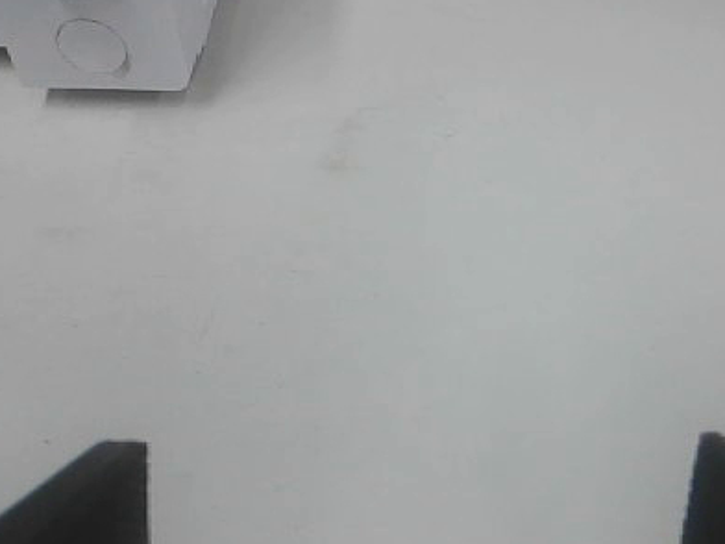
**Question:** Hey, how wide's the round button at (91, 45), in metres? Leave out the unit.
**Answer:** 0.035

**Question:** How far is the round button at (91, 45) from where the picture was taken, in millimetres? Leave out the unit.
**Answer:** 489

